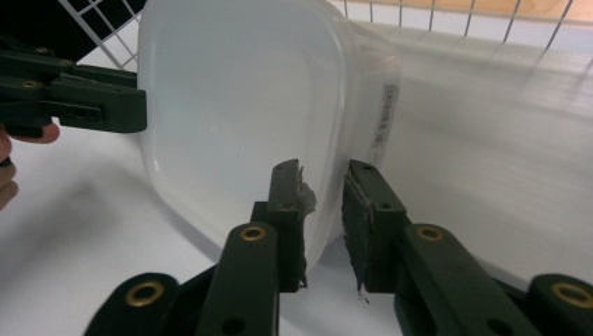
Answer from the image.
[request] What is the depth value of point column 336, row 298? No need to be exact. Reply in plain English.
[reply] Approximately 16 cm.
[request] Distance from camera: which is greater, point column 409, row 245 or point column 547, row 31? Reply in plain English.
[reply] The more distant is point column 547, row 31.
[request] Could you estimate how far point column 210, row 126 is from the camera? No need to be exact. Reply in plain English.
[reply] 16 cm.
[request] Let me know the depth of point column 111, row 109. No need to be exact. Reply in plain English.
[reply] Its depth is about 18 cm.
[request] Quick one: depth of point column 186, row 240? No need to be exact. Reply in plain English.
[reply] It's 20 cm away.
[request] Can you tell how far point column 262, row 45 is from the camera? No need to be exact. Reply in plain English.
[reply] The depth is 11 cm.
